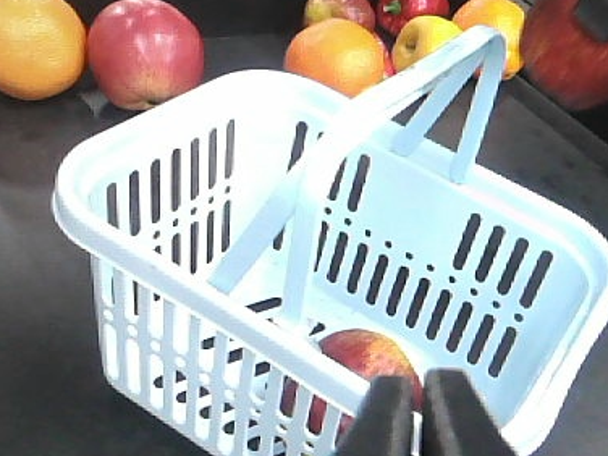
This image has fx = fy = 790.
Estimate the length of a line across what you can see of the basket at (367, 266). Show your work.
Physical size: about 27.2 cm
Edge pixels: (97, 321), (585, 223)
Size in the image = sqrt((585 - 97)^2 + (321 - 223)^2) = 498 px
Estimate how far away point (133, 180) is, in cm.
50.6
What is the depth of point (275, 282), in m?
0.57
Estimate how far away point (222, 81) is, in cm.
47.5
